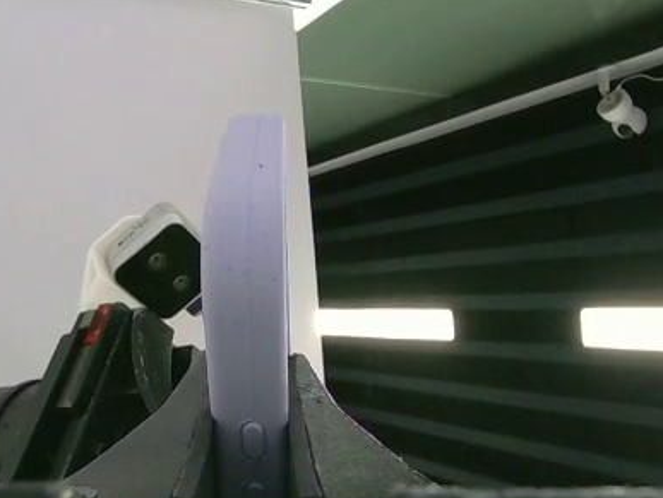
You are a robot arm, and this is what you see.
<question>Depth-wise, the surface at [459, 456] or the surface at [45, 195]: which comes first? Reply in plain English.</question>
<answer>It's the surface at [45, 195].</answer>
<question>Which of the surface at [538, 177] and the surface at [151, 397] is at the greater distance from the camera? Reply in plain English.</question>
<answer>The farther one is the surface at [538, 177].</answer>
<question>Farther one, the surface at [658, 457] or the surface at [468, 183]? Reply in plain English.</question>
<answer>The surface at [468, 183] is the farther one.</answer>
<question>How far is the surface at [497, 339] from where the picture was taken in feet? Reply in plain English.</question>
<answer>10.6 ft from the camera.</answer>
